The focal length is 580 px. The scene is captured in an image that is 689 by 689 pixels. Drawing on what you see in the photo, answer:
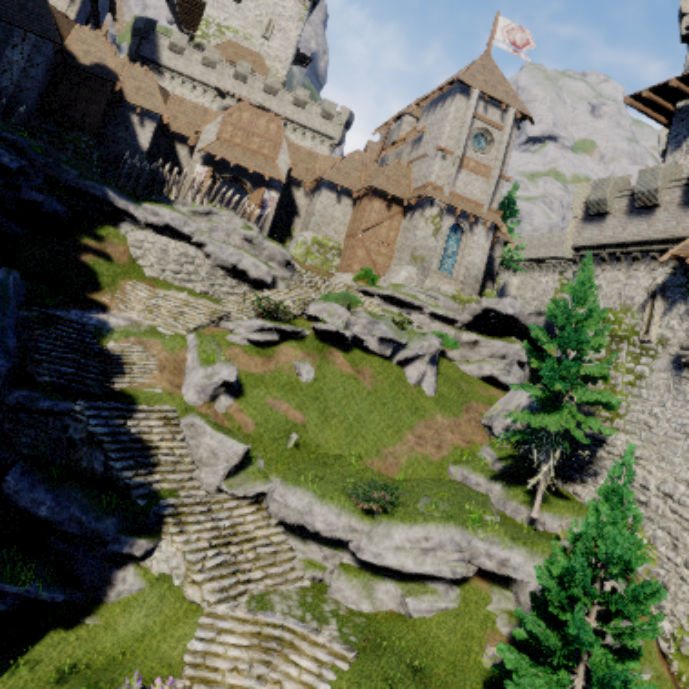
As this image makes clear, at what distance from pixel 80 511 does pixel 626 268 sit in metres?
22.8

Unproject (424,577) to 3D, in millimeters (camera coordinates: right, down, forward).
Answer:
(2630, 7098, 19296)

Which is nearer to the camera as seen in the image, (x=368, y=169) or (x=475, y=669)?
(x=475, y=669)

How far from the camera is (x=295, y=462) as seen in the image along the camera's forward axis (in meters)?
24.0

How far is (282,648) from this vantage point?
17104mm

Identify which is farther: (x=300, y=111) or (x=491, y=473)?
(x=300, y=111)

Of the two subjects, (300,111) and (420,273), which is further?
(300,111)

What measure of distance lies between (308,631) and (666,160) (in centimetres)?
3004

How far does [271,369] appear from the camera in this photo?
90.4 ft

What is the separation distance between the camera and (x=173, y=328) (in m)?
27.4

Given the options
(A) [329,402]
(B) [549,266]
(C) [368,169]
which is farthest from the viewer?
(B) [549,266]

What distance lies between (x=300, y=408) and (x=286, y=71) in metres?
47.7

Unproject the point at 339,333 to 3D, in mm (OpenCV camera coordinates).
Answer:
(-144, -712, 29379)

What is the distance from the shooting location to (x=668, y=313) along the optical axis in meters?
22.5

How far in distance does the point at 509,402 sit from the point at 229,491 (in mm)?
15742

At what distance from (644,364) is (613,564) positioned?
475 inches

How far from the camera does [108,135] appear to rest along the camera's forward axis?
38.5 metres

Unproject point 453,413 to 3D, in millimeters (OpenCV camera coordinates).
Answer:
(5832, 3441, 30820)

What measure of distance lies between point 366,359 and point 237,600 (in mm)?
14633

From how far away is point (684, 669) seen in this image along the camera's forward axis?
18.3m

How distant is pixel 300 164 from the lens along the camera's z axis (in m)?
46.0

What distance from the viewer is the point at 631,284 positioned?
2459cm

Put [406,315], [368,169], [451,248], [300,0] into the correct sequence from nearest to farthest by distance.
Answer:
1. [406,315]
2. [451,248]
3. [368,169]
4. [300,0]
